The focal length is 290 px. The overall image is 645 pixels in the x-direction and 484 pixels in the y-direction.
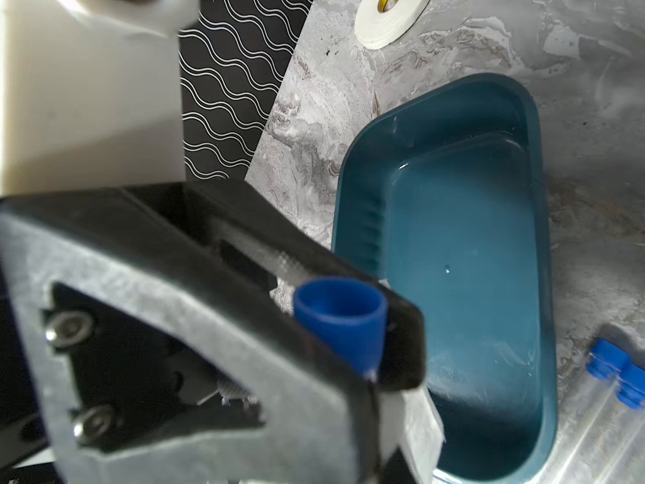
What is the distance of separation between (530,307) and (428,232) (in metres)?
0.099

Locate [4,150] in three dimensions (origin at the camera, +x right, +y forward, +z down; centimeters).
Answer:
(-7.3, 7.1, -2.0)

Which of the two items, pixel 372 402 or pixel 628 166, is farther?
pixel 628 166

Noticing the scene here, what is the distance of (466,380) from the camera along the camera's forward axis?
22.3 cm

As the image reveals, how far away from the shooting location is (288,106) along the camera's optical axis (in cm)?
53.4

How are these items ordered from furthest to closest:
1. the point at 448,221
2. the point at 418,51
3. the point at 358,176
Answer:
the point at 418,51, the point at 358,176, the point at 448,221

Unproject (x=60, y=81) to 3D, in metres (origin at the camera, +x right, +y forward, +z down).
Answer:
(-0.064, 0.074, -0.037)

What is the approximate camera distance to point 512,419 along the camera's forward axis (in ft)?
0.648

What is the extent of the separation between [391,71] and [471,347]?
1.008 ft

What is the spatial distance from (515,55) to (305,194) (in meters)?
0.287

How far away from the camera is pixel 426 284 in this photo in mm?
261

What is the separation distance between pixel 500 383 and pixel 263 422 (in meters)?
0.219

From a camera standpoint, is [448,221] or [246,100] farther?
[246,100]

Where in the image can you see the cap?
[339, 322]

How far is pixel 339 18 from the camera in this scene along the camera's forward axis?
1.536ft

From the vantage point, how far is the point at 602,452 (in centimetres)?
16.3

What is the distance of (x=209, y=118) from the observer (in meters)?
0.596

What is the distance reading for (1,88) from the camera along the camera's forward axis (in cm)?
6.9

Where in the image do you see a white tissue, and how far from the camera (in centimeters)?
[417,427], 7.5 centimeters
